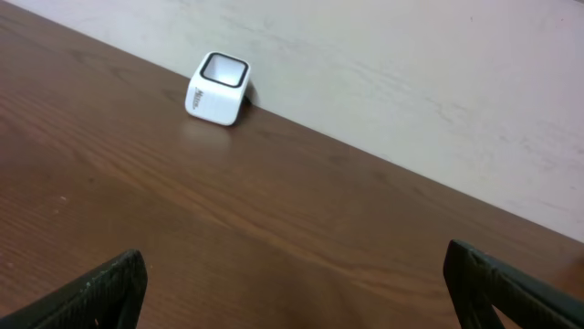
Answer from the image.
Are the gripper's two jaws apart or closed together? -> Apart
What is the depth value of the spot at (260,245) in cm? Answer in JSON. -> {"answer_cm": 31.3}
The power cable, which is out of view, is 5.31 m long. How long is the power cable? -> The power cable is 5.31 m long.
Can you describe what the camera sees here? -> A small white object with rounded edges and a dark-rimmed, squarish top sits on a brown wood-grain surface, close to a pale wall. The dark tips of a gripper show at the lower left and lower right. The rest of the surface is mostly bare.
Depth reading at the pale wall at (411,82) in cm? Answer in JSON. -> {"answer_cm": 53.1}
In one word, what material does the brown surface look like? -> Wood
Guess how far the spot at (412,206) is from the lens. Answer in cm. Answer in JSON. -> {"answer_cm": 48.4}
